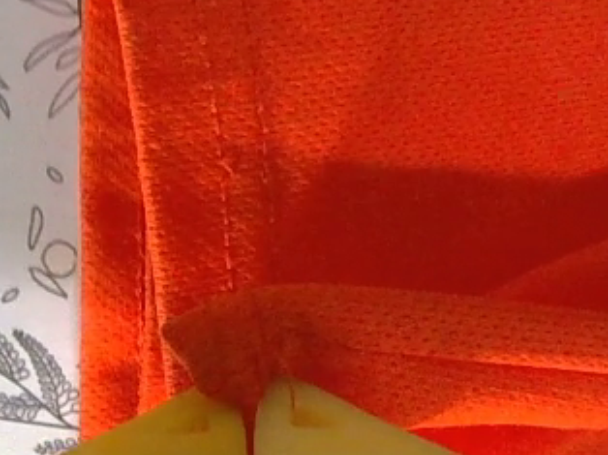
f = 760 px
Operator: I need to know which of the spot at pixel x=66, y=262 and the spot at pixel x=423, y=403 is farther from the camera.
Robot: The spot at pixel x=66, y=262
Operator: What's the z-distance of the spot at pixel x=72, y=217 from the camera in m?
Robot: ~0.121 metres
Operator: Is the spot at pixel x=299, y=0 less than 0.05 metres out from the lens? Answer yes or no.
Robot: No
